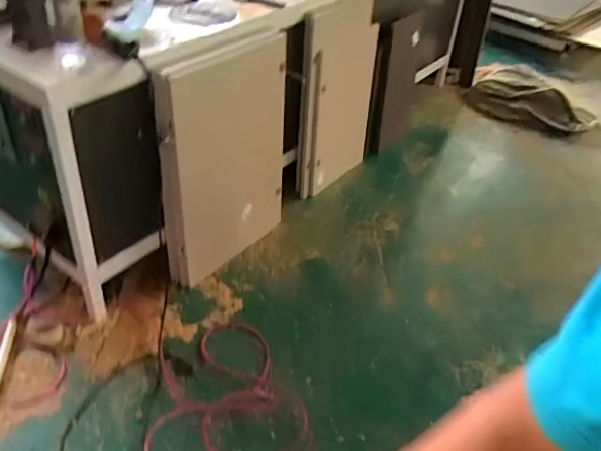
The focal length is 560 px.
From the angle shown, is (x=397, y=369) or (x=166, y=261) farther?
(x=166, y=261)

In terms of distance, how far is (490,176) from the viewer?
106.98 inches

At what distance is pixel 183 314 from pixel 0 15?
1.024 metres

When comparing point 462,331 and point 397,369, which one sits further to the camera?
point 462,331

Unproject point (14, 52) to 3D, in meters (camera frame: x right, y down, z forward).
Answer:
(-0.699, -0.424, 1.382)

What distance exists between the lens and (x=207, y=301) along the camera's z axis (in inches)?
74.86

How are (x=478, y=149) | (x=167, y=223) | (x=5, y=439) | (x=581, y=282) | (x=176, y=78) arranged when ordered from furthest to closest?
1. (x=478, y=149)
2. (x=581, y=282)
3. (x=167, y=223)
4. (x=176, y=78)
5. (x=5, y=439)

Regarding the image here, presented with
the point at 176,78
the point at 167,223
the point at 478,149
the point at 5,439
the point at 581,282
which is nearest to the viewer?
the point at 5,439

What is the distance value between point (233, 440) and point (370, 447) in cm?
36.0

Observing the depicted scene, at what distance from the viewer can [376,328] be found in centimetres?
177.1

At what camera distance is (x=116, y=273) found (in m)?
1.716

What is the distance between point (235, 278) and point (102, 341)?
0.457 metres

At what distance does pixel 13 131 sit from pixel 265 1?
88.9 cm

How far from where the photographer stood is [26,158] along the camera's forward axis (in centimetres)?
150.0

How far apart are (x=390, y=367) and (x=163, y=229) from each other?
2.650 feet

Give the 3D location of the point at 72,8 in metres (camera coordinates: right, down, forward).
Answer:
(-0.511, -0.485, 1.262)

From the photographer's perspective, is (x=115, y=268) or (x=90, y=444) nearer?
(x=90, y=444)

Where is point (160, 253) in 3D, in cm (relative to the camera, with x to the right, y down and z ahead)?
(-44.4, 8.8, 179.2)

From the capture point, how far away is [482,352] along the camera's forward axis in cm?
177.4

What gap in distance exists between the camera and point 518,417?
34.4 centimetres

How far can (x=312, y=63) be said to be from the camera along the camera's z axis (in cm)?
204.8

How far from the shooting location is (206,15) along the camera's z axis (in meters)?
1.689

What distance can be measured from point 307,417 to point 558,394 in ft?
4.292
